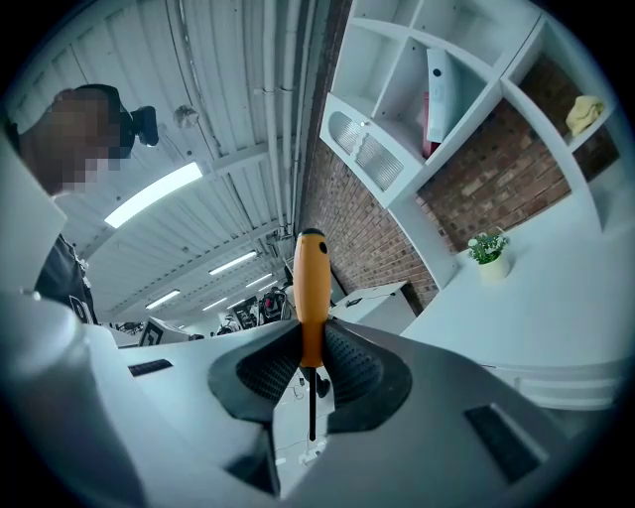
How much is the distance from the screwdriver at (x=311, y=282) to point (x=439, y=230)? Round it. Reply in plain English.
~40 inches
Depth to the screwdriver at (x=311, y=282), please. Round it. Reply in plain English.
The screwdriver at (x=311, y=282) sits about 4 inches away.
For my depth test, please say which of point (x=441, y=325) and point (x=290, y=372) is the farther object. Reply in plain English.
I think point (x=441, y=325).
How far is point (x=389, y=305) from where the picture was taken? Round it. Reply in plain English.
The depth is 43 inches.
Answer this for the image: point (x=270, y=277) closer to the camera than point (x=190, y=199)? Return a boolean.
false
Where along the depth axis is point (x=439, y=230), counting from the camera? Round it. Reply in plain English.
The camera is 30 inches from point (x=439, y=230).
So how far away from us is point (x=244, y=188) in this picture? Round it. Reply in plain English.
That's 84 inches.
